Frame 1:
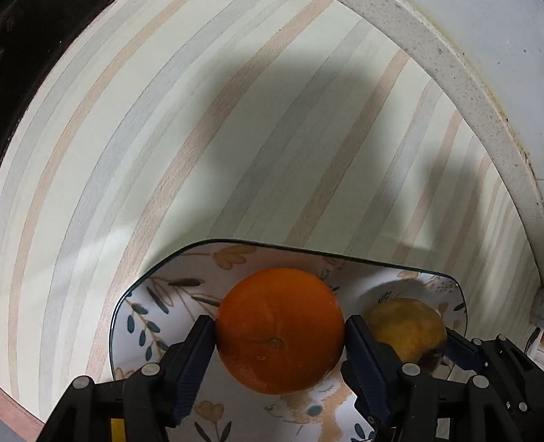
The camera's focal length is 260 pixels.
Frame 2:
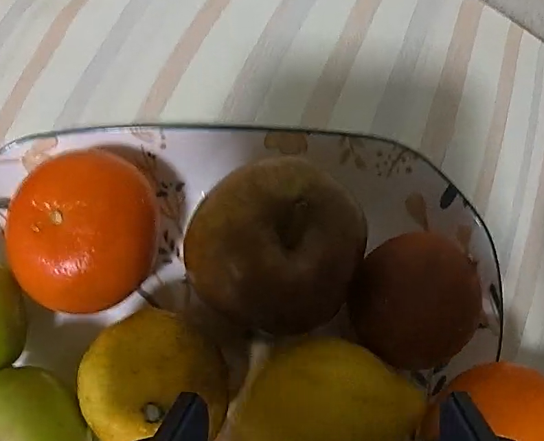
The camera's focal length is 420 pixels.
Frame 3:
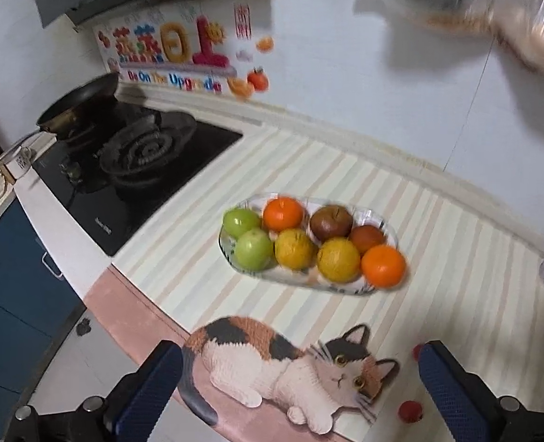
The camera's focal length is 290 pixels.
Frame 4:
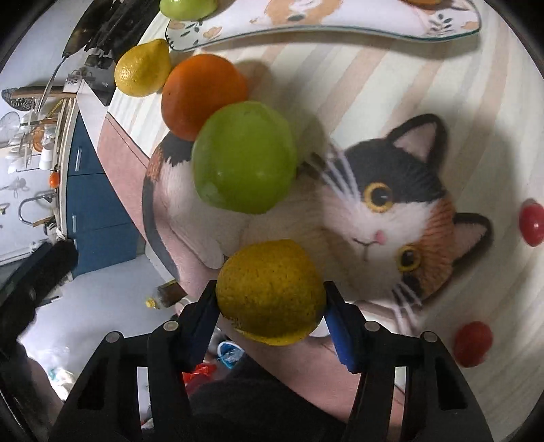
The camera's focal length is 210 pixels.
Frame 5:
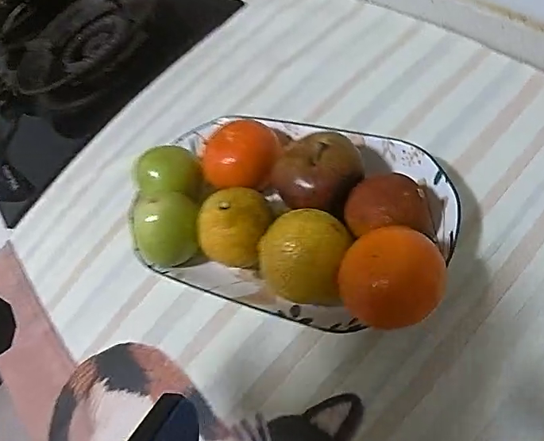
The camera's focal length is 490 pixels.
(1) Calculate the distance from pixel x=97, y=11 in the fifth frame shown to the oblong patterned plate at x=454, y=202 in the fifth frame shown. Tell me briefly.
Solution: ~64 cm
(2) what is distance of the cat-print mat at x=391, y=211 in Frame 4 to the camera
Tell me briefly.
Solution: Approximately 10 cm.
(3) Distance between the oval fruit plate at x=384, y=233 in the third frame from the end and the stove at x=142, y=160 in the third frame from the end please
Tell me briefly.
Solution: Looks like 53 cm.
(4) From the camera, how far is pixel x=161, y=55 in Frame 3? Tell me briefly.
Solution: Roughly 73 cm.
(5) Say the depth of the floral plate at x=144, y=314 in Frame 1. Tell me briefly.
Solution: 12 cm from the camera.
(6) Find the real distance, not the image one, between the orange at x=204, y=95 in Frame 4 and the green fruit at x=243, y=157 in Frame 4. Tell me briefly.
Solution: Roughly 5 cm in a straight line.
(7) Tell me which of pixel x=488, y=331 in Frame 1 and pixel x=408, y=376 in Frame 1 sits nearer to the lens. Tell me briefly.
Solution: Pixel x=408, y=376 in Frame 1 is closer.
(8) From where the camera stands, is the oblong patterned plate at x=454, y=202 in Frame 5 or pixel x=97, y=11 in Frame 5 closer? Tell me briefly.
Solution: Going with the oblong patterned plate at x=454, y=202 in Frame 5.
